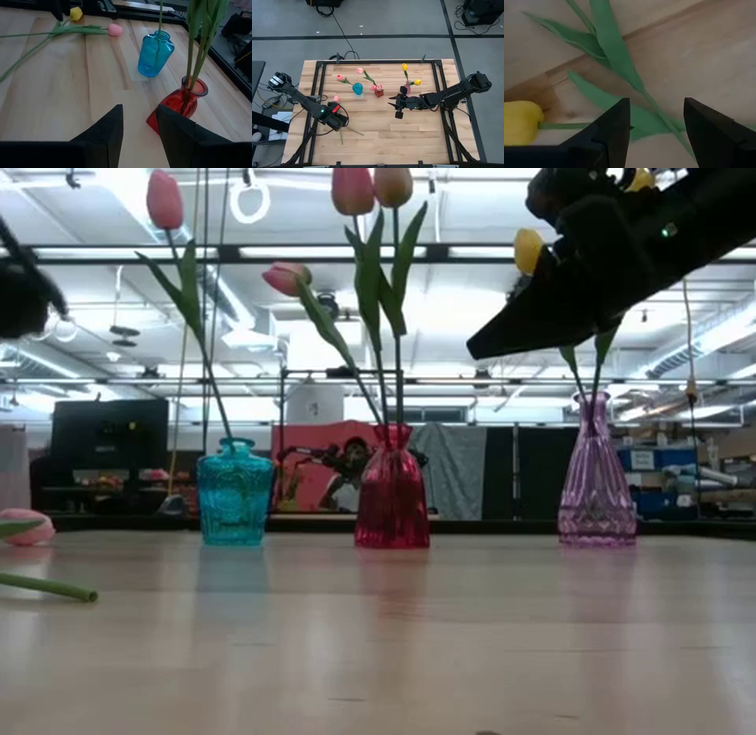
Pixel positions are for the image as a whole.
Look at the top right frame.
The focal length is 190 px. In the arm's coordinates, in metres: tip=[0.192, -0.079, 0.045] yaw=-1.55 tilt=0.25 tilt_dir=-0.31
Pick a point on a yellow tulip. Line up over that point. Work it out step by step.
Yellow tulip: pixel (504, 122)
Spot straight below the gripper: (647, 85)
Gap right in the picture ~ -0.120 m
Gap up in the picture ~ -0.027 m
Picture right, in the arm's axes = (cos(yaw), sin(yaw)) = (cos(-1.55), sin(-1.55)) = (0.021, -1.000)
Picture up, in the arm's axes = (-sin(yaw), cos(yaw)) = (1.000, 0.021)
Move = gap right * picture right + gap up * picture up = -0.120 * (0.021, -1.000) + (-0.027) * (1.000, 0.021) = (-0.030, 0.119) m
Goal = tip + move = (0.192, -0.079) + (-0.030, 0.119) = (0.162, 0.040) m
Length of the move = sqrt((-0.030)**2 + 0.119**2) = 0.123 m
Already lined up (within 0.02 m)? 0.123 >= 0.02, so no
